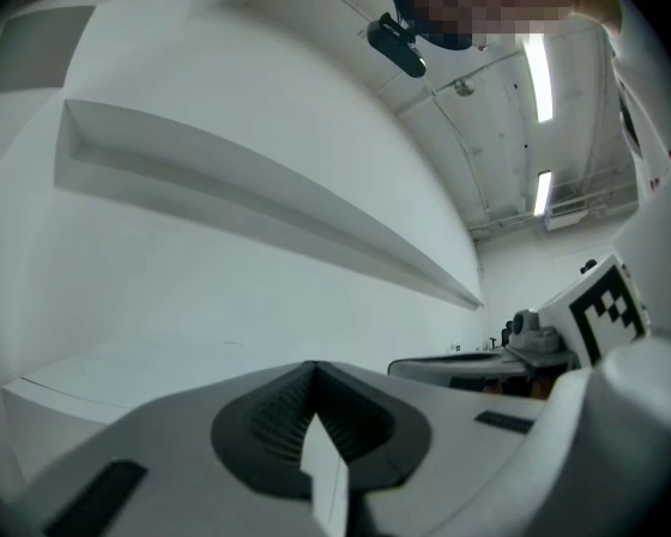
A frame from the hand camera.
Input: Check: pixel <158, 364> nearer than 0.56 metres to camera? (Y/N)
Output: Y.
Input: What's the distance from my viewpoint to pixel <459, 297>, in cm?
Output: 221.8 centimetres.
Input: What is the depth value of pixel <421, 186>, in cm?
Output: 129.7 centimetres.
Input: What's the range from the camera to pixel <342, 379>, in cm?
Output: 8.3 centimetres.
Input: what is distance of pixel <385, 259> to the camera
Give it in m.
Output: 0.957 metres.
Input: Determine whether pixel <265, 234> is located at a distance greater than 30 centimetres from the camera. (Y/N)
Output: Y.
